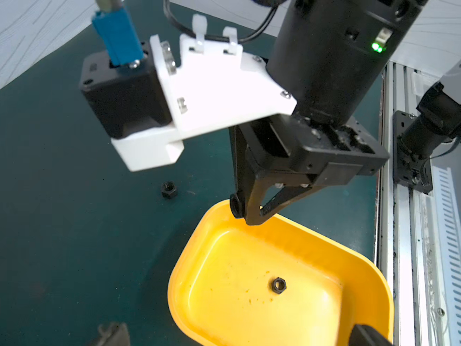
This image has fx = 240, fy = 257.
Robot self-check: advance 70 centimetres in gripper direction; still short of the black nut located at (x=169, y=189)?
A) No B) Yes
A
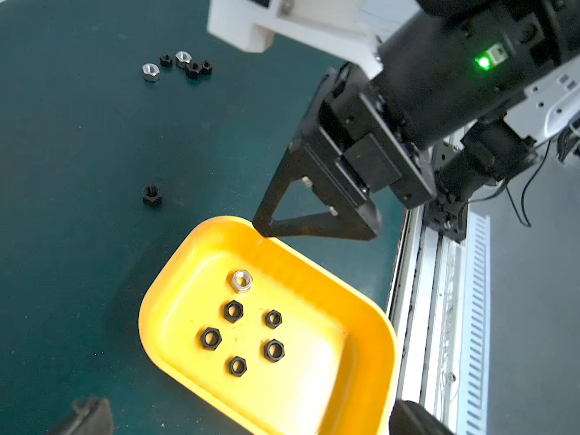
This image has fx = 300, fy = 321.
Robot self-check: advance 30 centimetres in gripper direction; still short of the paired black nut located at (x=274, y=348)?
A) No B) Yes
A
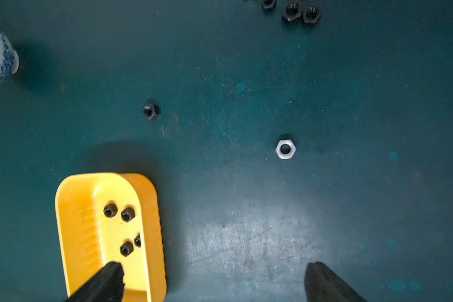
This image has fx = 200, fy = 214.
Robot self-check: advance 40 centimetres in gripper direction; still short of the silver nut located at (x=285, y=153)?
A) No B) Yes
A
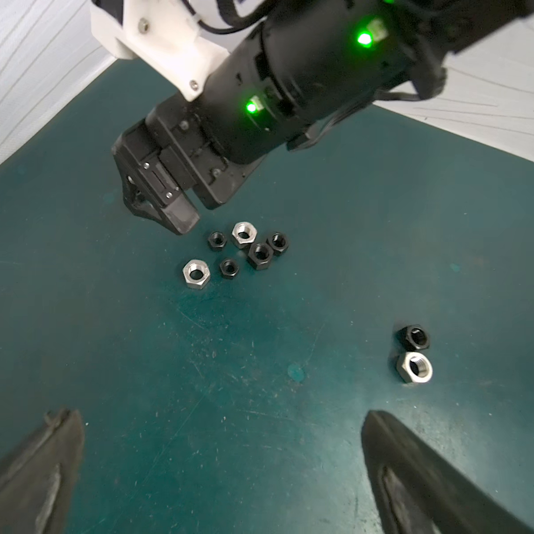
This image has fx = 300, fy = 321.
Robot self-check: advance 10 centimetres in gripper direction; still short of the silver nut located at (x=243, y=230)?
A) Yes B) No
A
